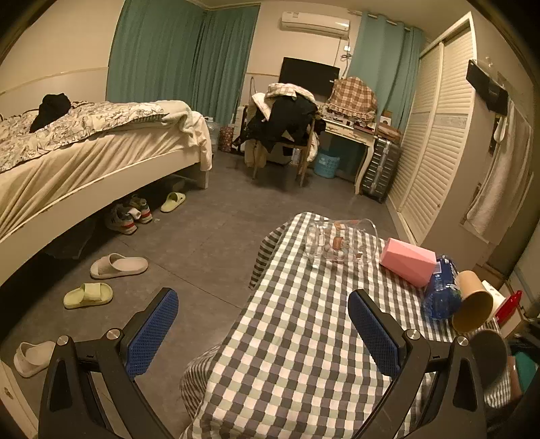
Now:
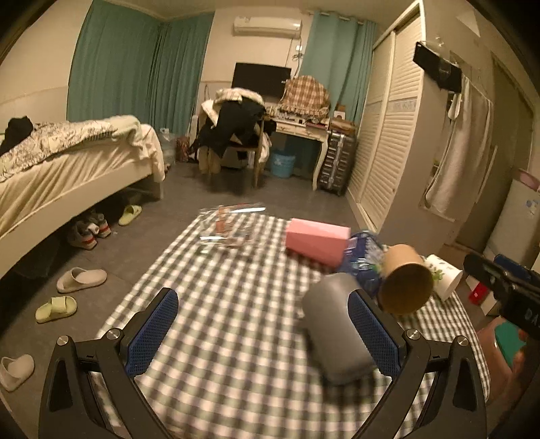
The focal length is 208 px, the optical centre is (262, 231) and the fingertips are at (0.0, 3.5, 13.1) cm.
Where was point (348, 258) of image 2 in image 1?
[435, 281]
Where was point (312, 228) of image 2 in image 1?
[407, 249]
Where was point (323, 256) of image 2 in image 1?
[416, 278]
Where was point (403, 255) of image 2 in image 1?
[472, 281]
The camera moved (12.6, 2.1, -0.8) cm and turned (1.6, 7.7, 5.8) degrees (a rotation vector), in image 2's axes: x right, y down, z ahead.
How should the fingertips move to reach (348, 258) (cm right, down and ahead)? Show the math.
In image 1: (435, 281)
Lens distortion: too large to triangulate
Depth by eye ≈ 25.5 cm
Right of the camera ≈ 11.3 cm
Down from the camera ≈ 3.6 cm
Offset = (right, down, depth) − fingertips = (11.3, 3.6, 25.5) − (0.0, 3.5, 13.1) = (11.3, 0.1, 12.4) cm
Between the fingers? no
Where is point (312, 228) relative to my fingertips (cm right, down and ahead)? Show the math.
In image 1: (407, 249)
Lens distortion: too large to triangulate
Depth by eye ≈ 31.4 cm
Right of the camera = (x − centre x) × depth / focal length = (312 − 262) × 31.4 / 208 = 7.5 cm
Down from the camera = (y − centre y) × depth / focal length = (228 − 231) × 31.4 / 208 = -0.5 cm
Offset = (right, down, depth) − fingertips = (7.5, -0.5, 31.4) − (0.0, 3.5, 13.1) = (7.5, -4.0, 18.3) cm
Between the fingers? no
